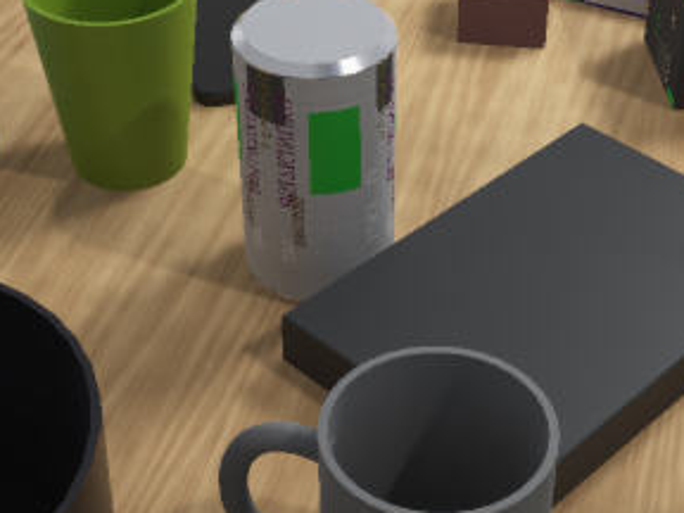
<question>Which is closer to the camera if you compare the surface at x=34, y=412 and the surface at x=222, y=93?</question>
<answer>Between the surface at x=34, y=412 and the surface at x=222, y=93, the one closer to the camera is the surface at x=34, y=412.</answer>
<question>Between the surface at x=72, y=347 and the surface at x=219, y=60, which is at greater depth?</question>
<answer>Comparing the surface at x=219, y=60 and the surface at x=72, y=347, the more distant object is the surface at x=219, y=60.</answer>
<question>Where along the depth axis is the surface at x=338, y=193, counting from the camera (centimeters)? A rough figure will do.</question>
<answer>Measured from the camera, the surface at x=338, y=193 is 63 centimeters away.</answer>
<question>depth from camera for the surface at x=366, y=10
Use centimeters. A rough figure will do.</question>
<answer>Seen from the camera, the surface at x=366, y=10 lies at a depth of 62 centimeters.</answer>
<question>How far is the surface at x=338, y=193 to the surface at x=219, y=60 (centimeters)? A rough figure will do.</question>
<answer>The surface at x=219, y=60 lies at a distance from the surface at x=338, y=193 of about 20 centimeters.</answer>
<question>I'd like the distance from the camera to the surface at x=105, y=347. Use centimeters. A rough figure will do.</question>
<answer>The estimated depth of the surface at x=105, y=347 from the camera is 65 centimeters.</answer>
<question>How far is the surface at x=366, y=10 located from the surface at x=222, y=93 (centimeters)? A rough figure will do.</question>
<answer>In the real scene, the surface at x=366, y=10 and the surface at x=222, y=93 are separated by 18 centimeters, point to point.</answer>
